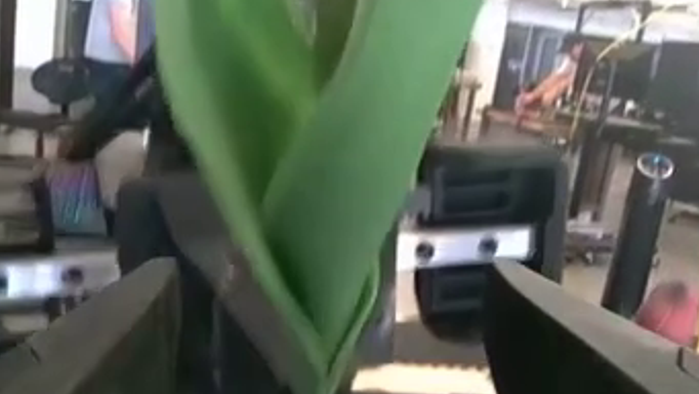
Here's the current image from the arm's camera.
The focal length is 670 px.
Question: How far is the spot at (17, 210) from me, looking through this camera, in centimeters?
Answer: The spot at (17, 210) is at a depth of 17.1 cm.

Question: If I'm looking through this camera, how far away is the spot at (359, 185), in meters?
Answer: The z-distance from the camera to the spot at (359, 185) is 0.092 m.

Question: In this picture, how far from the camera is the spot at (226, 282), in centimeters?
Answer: From the viewpoint of this photo, the spot at (226, 282) is 16.6 cm away.

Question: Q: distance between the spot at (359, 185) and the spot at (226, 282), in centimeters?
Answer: The segment joining the spot at (359, 185) and the spot at (226, 282) has a length of 8.4 cm.

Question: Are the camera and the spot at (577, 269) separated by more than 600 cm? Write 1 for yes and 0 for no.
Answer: 0

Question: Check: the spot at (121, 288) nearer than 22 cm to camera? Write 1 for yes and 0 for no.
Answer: 1

